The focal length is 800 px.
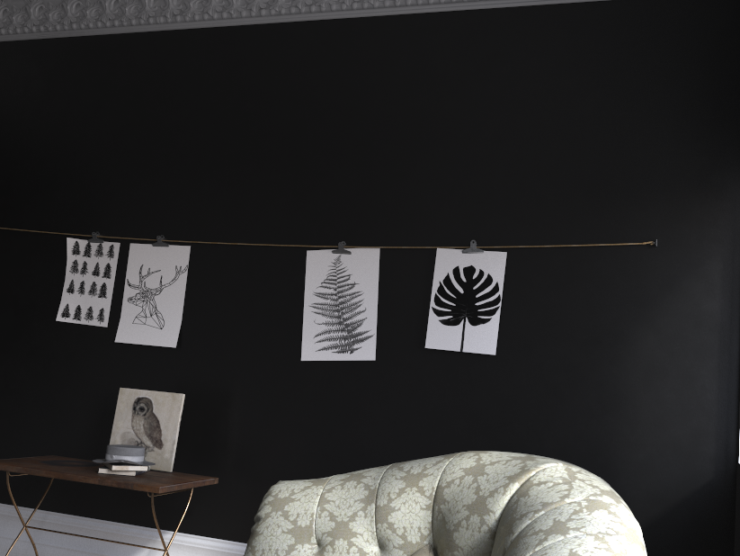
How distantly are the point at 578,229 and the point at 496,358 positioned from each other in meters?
0.82

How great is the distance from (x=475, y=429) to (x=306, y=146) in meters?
1.99

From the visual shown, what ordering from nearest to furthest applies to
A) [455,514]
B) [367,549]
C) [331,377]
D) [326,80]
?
[455,514]
[367,549]
[331,377]
[326,80]

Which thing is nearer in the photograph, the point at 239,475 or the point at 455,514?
the point at 455,514

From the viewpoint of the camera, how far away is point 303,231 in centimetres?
483

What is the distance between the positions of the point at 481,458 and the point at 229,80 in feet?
11.5

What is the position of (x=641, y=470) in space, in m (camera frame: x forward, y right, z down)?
(3.96, 1.37, 0.97)

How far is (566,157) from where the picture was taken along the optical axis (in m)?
4.34

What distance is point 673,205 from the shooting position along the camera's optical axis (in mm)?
4098

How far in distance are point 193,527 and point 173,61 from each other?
2.98 metres

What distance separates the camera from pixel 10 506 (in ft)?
17.3

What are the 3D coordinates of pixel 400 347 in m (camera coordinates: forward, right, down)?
(4.50, 0.17, 0.39)

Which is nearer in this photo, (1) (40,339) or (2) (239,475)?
(2) (239,475)

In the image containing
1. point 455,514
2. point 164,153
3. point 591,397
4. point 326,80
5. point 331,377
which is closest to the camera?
point 455,514

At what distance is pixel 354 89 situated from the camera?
4855 millimetres

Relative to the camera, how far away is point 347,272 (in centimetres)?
469

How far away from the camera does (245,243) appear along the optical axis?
4957mm

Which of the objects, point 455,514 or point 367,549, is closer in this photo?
point 455,514

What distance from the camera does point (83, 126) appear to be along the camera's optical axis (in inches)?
218

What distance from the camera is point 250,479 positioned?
470cm

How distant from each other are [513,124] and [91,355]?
3.04 m

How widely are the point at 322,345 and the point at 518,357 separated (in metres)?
1.15

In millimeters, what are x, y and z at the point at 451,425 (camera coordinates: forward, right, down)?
(4333, 448, 803)
